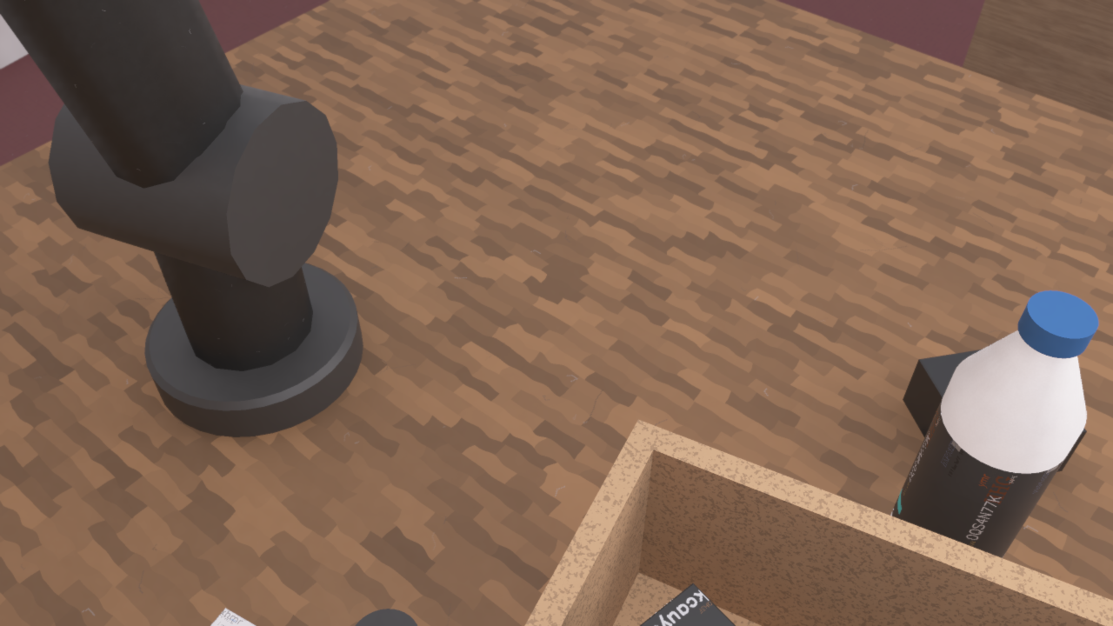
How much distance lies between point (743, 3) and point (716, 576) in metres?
0.690

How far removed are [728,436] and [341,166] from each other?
40.7 cm

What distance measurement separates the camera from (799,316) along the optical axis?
2.312 ft

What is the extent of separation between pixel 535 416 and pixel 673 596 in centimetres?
15.3

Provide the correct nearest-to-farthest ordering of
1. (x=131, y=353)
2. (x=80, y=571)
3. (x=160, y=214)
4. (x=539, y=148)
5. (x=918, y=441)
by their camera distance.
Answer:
(x=160, y=214) < (x=80, y=571) < (x=918, y=441) < (x=131, y=353) < (x=539, y=148)

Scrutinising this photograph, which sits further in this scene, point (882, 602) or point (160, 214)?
point (160, 214)

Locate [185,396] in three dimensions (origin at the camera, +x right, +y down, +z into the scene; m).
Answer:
(-0.231, 0.052, 0.609)

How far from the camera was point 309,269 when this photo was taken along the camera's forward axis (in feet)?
2.256

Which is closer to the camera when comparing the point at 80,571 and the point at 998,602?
the point at 998,602

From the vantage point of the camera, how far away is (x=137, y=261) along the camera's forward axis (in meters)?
0.745

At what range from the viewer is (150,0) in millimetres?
431

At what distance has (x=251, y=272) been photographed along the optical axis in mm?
532

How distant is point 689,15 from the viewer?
3.294ft

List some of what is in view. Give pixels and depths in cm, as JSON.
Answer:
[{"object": "bottle", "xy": [1003, 429], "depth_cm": 45.9}]

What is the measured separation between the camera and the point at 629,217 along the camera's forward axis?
781mm

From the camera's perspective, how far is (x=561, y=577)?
1.397ft

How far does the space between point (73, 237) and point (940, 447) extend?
643 millimetres

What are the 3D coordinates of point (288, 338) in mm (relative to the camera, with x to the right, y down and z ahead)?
(-171, 16, 623)
